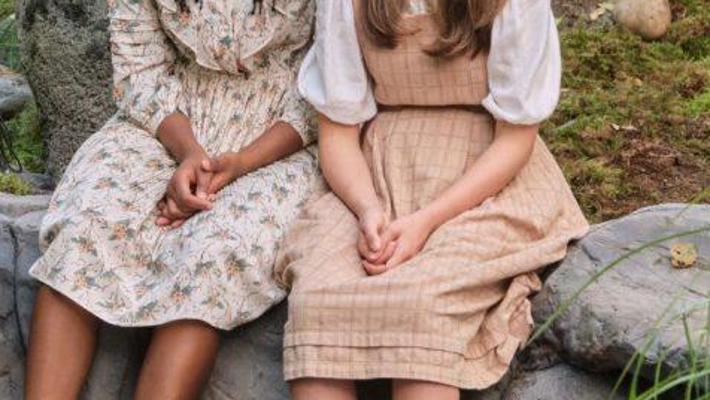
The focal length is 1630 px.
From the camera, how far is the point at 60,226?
3882 mm

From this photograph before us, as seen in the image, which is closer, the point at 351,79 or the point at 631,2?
the point at 351,79

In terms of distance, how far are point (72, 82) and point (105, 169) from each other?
1224 millimetres

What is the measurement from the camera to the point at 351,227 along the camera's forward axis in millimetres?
3783

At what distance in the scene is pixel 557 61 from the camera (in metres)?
3.85

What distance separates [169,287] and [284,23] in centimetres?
81

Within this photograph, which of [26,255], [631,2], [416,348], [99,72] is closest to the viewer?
[416,348]

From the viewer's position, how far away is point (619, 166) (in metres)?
5.10

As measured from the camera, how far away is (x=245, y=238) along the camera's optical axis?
3813mm

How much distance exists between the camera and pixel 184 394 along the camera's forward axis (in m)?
3.76

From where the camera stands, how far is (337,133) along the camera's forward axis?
3.92 meters

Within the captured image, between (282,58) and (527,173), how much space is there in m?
0.73

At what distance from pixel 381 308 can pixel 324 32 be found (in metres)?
0.75

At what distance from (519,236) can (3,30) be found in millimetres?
2956

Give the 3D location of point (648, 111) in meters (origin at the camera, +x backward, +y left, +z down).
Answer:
(-5.43, -0.97, -0.30)

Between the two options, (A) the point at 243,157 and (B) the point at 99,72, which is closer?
(A) the point at 243,157

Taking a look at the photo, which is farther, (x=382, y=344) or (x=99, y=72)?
(x=99, y=72)

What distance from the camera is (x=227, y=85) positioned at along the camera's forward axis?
420cm

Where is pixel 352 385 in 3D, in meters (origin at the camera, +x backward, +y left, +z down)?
(-3.61, 0.01, 0.41)

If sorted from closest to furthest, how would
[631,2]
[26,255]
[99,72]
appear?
[26,255], [99,72], [631,2]

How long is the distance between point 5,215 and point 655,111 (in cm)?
231

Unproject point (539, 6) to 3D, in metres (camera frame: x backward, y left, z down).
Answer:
(-3.82, -0.43, -0.45)

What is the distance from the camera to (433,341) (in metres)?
3.53
